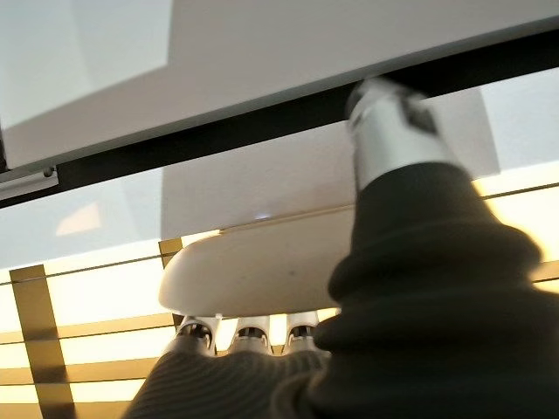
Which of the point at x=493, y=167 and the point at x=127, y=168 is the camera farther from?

The point at x=127, y=168

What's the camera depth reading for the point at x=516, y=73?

5.0 inches

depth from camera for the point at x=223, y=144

6.3 inches

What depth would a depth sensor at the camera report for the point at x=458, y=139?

5.1 inches

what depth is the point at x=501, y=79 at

5.1 inches

